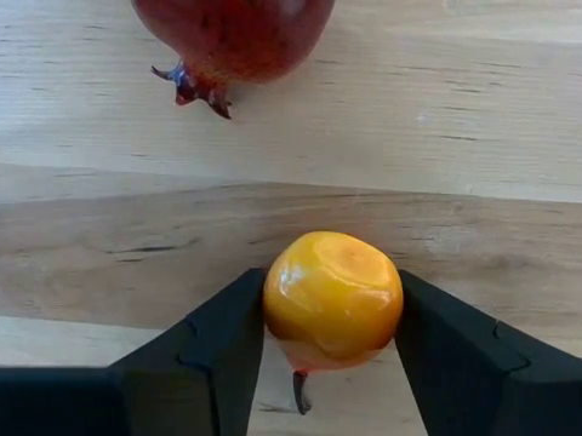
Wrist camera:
Question: Which is nearest the camera out of the dark red fruit near <232, 32> and point <46, 305>?
Answer: The dark red fruit near <232, 32>.

Question: What's the range from the camera to the small orange fruit near <331, 298> (cm)?
Answer: Around 7.8 centimeters.

Question: What distance is there between the small orange fruit near <331, 298> and point <529, 143> (cm)?
Answer: Around 6.9 centimeters.

Question: Give me the depth of point <149, 206>. I need it in cm.
Answer: Around 10.8 centimeters.

Question: Estimate how far from the lens point <7, 250> is. I need it in cm.
Answer: Around 11.1 centimeters.

Question: What is the distance between the camera and point <529, 143> (cm)?
Answer: Around 10.2 centimeters.

